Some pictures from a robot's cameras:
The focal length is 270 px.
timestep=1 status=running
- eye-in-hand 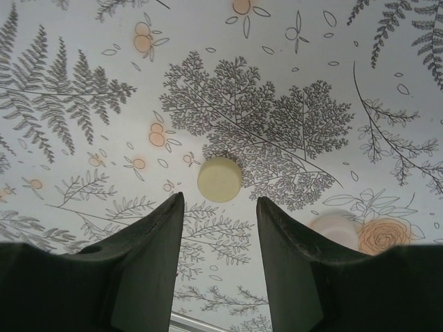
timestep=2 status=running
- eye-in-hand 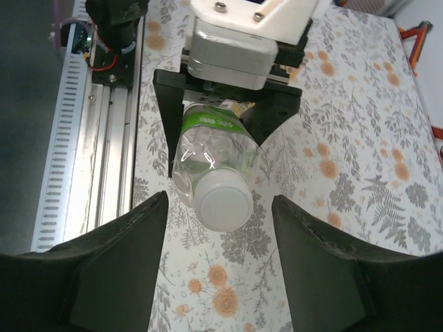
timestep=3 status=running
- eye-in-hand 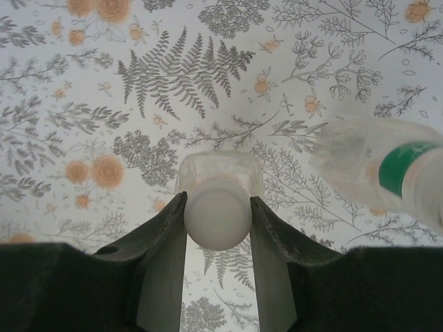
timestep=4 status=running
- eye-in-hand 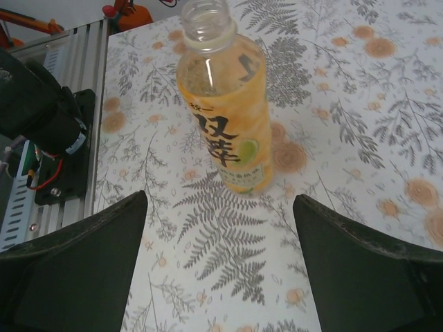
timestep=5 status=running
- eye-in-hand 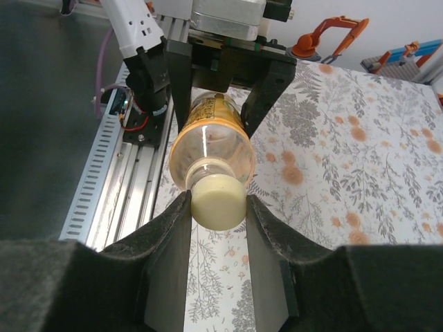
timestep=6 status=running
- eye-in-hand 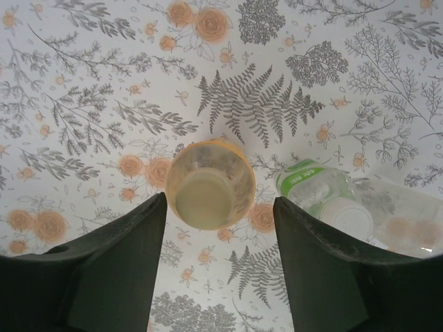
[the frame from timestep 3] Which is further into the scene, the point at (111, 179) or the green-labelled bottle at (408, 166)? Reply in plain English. Farther: the point at (111, 179)
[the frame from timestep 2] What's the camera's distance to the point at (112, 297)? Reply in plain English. Its depth is about 77 millimetres.
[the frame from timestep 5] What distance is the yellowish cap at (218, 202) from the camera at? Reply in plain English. The camera is 136 millimetres from the yellowish cap at (218, 202).
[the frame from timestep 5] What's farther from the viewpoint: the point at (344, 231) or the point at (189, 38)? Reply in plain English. Probably the point at (344, 231).
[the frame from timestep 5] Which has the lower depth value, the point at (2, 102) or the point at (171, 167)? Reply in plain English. It looks like the point at (171, 167) is nearer.
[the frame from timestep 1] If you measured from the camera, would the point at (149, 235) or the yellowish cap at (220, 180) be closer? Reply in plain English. The point at (149, 235) is in front.
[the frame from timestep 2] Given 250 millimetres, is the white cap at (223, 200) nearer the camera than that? yes
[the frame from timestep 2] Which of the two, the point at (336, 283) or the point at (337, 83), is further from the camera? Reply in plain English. The point at (337, 83) is deeper.
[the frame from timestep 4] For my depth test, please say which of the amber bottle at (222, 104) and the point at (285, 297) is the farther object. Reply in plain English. That's the point at (285, 297).
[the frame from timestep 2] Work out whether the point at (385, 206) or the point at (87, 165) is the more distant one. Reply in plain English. The point at (385, 206) is the more distant one.
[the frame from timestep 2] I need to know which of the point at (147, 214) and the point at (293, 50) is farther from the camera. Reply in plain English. That would be the point at (293, 50).
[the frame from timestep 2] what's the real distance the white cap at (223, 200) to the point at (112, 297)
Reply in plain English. Roughly 76 millimetres.
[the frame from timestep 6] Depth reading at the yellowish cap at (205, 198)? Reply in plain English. Around 159 millimetres.
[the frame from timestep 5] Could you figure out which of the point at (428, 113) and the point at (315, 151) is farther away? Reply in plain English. It would be the point at (428, 113).
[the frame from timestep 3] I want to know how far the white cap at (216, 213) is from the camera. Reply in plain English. Looks like 128 millimetres.
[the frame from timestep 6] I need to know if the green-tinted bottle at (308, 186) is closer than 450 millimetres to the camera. yes
